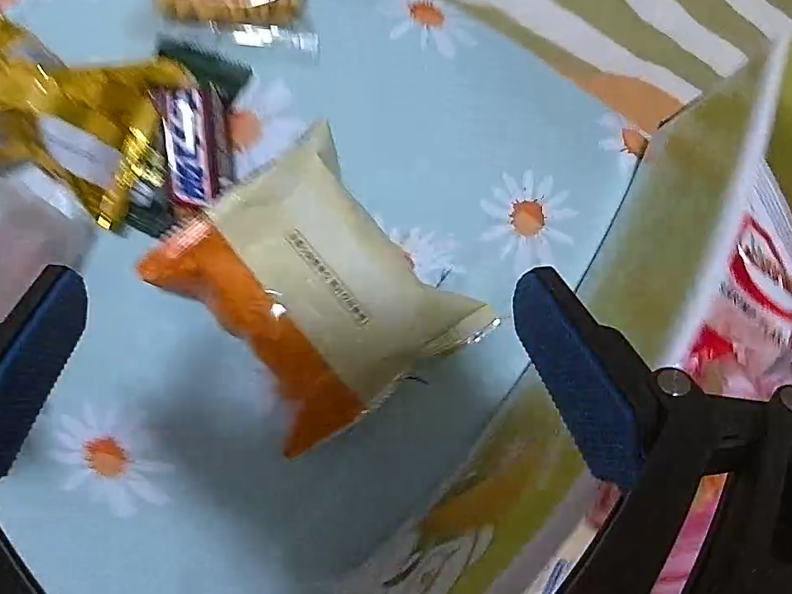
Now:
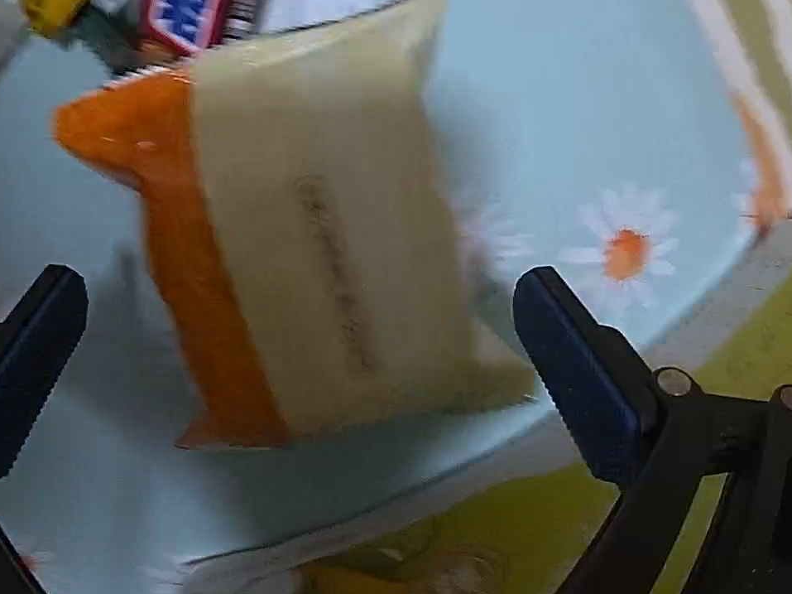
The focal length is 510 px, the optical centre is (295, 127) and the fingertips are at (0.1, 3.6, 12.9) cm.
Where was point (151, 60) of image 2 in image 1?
[184, 217]
